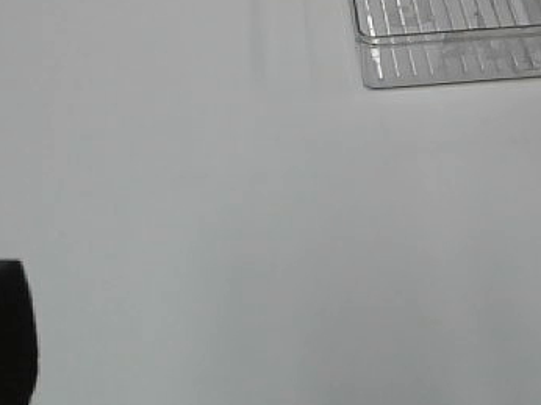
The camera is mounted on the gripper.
### Range to the spot at pixel (x=183, y=244)?
Roughly 41.7 centimetres.

### between the spot at pixel (x=422, y=401) and the spot at pixel (x=208, y=74) which is further from camera
The spot at pixel (x=208, y=74).

### Where along the depth axis is the spot at pixel (x=166, y=94), counting from the camera?
Roughly 47.8 centimetres.

### quick q: the spot at pixel (x=488, y=144) farther from cam than the spot at pixel (x=383, y=360)? Yes or no?
Yes.

### The spot at pixel (x=297, y=24): more than 100 centimetres from the lens or not? Yes or no?
No.

